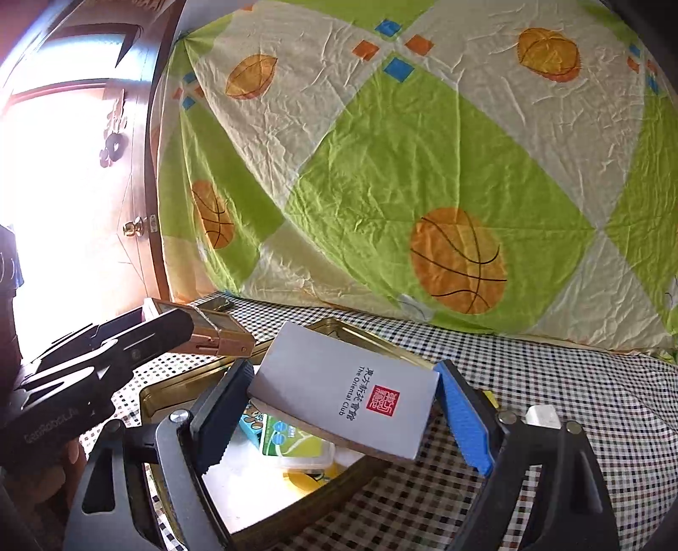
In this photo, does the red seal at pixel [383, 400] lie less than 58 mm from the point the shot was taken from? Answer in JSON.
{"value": false}
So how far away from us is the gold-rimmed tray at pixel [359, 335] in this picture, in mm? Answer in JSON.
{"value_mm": 345}
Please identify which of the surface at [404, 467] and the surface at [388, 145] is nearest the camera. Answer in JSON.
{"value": "surface at [404, 467]"}
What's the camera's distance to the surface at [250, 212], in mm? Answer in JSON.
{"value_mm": 493}
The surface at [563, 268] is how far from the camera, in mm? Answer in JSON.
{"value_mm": 283}
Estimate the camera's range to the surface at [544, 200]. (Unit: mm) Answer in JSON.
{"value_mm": 269}
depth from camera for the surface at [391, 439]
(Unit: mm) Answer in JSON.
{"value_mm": 85}
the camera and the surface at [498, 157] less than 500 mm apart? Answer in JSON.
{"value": true}
